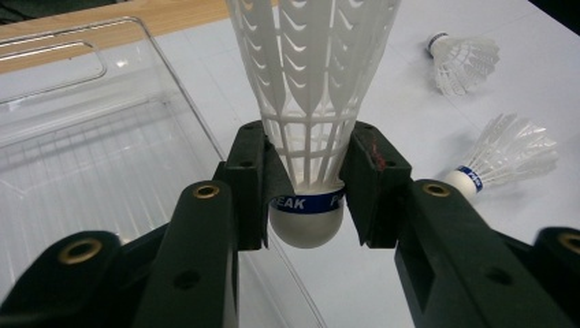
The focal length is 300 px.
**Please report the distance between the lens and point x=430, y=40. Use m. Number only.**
0.340

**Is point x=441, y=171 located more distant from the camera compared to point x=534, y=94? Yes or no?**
No

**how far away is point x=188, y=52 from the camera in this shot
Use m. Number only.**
0.303

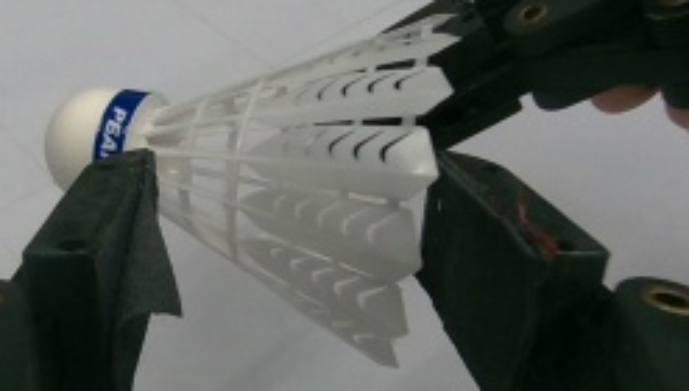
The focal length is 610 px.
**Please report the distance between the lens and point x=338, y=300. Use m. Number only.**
0.100

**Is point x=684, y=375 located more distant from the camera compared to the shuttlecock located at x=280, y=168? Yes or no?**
No

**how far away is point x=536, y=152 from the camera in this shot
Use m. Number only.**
0.283

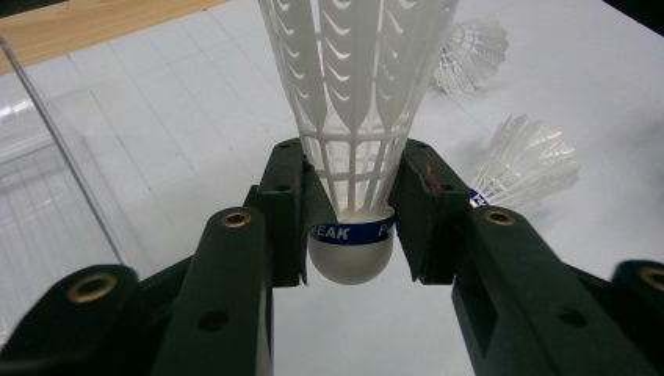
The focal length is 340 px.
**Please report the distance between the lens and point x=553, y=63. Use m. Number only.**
0.333

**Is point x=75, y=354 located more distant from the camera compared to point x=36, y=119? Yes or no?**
No

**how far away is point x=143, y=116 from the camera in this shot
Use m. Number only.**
0.249

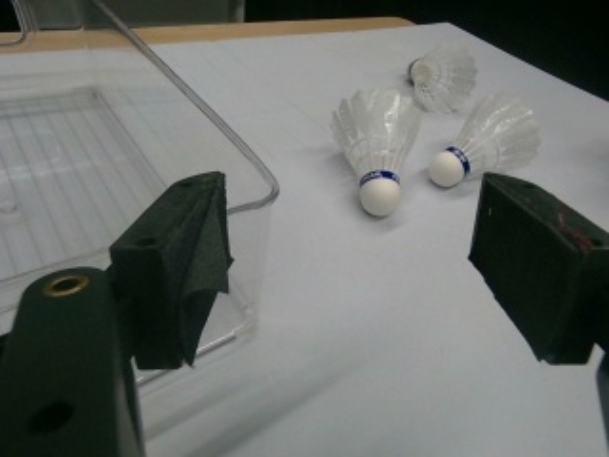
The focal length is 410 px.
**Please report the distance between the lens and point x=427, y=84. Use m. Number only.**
0.409

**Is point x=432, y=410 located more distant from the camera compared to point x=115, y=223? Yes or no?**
No

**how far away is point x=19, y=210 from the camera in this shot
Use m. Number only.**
0.223

